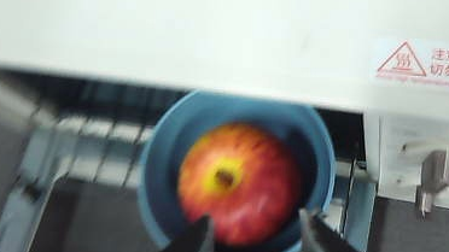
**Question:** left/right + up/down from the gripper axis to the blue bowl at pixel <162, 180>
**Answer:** left by 0.061 m / down by 0.083 m

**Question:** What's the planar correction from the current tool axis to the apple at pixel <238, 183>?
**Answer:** left by 0.013 m / down by 0.069 m

